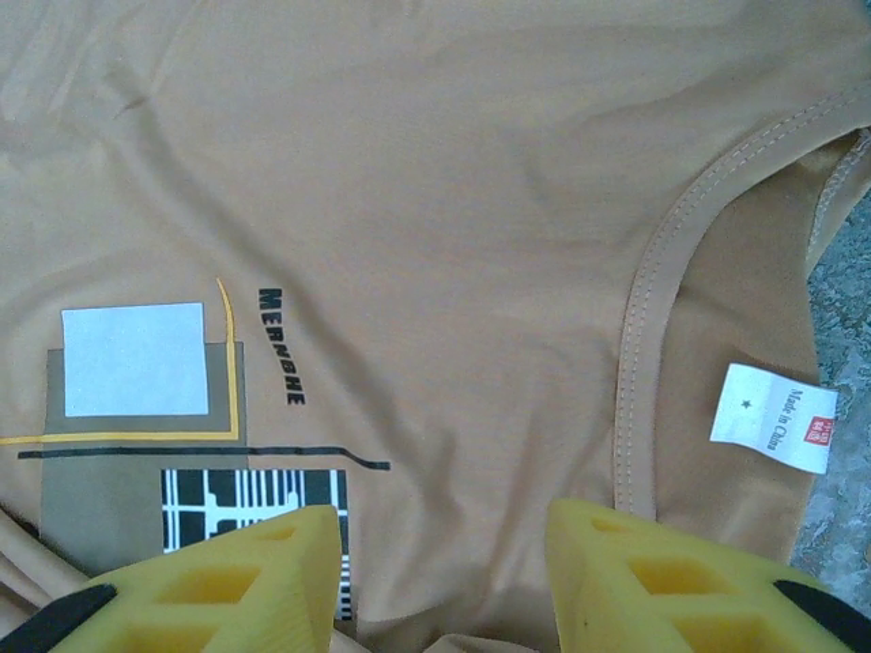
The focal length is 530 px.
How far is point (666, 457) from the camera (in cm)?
17.4
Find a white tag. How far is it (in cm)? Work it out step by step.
Pixel: (779, 415)
Opposite edges: (766, 455), (788, 379)
Size in pixels = sqrt((788 - 766)^2 + (455 - 379)^2) = 79 px
True size: about 2.4 cm
Distance = focal length * true size / size in pixels = 530 * 2.4 / 79 = 16.1 cm
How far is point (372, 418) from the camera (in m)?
0.190
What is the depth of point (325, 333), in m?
0.192
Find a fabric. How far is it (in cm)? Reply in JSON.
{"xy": [497, 231], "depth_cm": 18.1}
